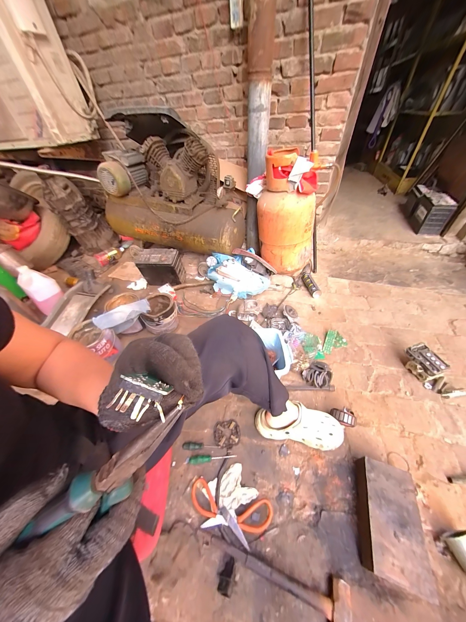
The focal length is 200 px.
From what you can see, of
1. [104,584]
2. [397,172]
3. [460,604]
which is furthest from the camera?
[397,172]

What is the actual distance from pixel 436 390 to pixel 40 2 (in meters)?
2.57

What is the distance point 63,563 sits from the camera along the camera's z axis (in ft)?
0.44

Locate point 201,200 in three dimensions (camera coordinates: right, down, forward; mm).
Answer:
(-203, -702, 1276)

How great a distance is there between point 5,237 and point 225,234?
4.708 ft

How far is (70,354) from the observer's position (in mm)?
295

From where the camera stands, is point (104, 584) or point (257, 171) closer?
point (104, 584)

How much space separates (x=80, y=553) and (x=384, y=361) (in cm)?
101.1

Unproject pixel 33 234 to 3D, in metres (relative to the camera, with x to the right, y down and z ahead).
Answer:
(-1.376, -0.527, 1.375)

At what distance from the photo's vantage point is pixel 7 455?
0.27 metres

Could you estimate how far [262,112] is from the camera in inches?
37.61

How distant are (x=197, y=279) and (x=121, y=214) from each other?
2.163ft

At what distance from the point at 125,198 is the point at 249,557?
168.1 cm

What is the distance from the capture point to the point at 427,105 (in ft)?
4.91

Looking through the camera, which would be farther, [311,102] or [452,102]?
[452,102]

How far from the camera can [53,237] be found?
4.723ft

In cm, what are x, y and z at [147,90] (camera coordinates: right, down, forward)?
(-52.9, -135.7, 123.0)

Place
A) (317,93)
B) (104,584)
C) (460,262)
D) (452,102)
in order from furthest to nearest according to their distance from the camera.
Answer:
(452,102) > (460,262) > (317,93) > (104,584)

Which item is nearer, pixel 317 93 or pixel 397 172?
pixel 317 93

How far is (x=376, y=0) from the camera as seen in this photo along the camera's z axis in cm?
68.6

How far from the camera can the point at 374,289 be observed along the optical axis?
1144mm

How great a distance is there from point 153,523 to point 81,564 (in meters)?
0.40

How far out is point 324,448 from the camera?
0.60 m
